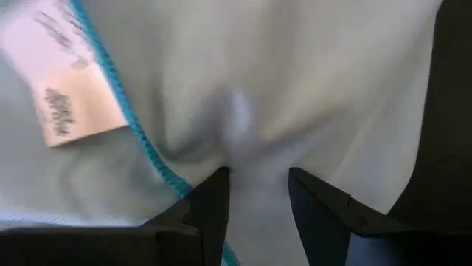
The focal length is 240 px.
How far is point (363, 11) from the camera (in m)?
0.12
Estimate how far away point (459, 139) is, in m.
0.13
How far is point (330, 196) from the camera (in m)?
0.07
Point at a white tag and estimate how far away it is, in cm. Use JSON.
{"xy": [48, 50], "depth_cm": 10.8}
